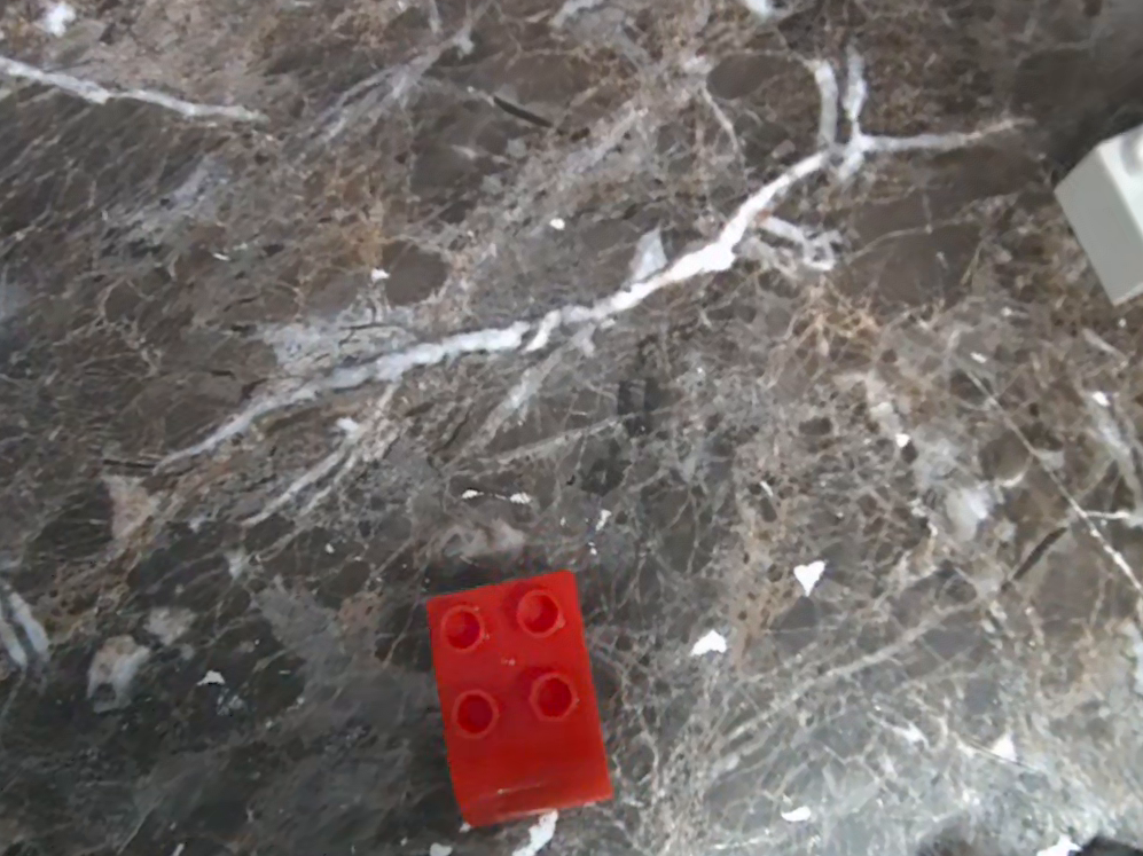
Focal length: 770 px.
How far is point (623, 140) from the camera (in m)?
0.199
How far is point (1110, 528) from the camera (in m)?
0.184
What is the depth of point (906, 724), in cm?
17.7
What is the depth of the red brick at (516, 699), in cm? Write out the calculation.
Physical span ≈ 3.1 cm
Edge pixels: (442, 713), (593, 686)
Span in pixels = √((593 - 442)² + (713 - 686)²) = 153 px
Depth = focal length × physical span / span in pixels = 770 × 3.1 / 153 = 15.6 cm
